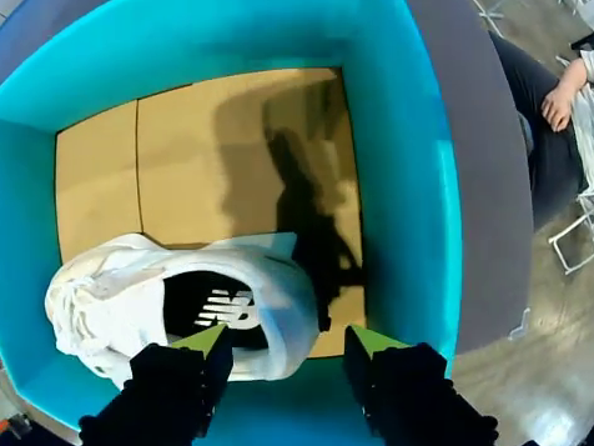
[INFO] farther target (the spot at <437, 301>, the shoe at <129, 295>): the shoe at <129, 295>
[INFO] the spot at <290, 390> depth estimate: 7.2 in
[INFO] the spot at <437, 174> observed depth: 3.8 in
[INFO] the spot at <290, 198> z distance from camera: 9.0 in
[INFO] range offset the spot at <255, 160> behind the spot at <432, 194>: 4.9 in
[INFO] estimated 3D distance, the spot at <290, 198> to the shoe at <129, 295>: 5.9 in
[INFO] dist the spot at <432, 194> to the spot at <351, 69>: 5.7 in
